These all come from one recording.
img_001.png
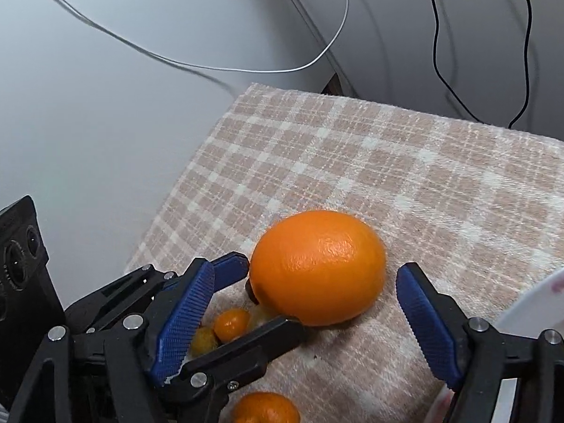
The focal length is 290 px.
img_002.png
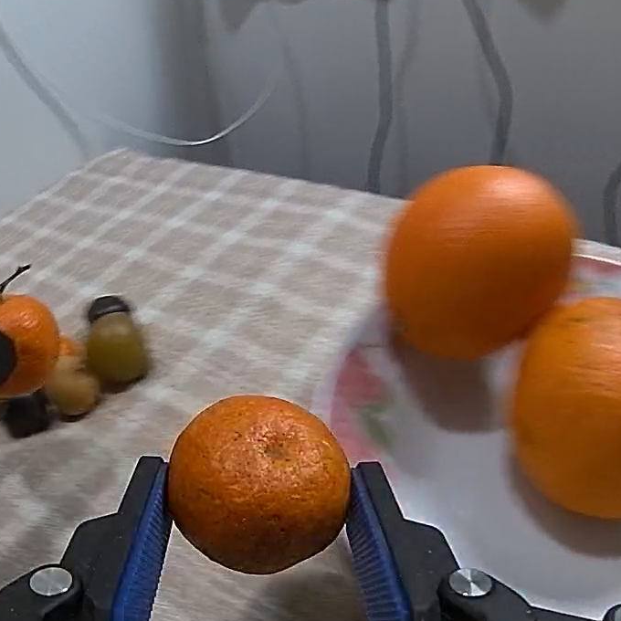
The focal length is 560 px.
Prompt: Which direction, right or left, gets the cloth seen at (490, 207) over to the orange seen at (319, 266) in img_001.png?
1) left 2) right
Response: 1) left

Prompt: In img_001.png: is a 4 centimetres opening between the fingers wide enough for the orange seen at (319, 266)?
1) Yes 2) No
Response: 2) No

